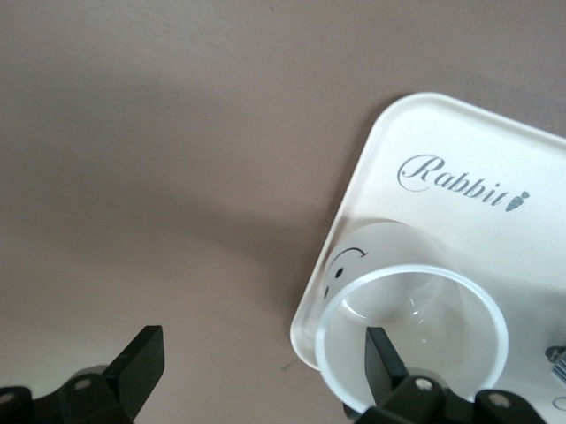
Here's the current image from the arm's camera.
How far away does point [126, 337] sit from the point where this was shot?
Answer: 30.4 centimeters
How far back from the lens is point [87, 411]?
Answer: 8.9 centimeters
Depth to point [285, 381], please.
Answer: 29.7 centimeters
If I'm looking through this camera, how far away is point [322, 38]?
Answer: 21.9 centimeters
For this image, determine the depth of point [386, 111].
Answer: 21.5 centimeters
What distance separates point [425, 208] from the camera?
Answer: 23.9 centimeters
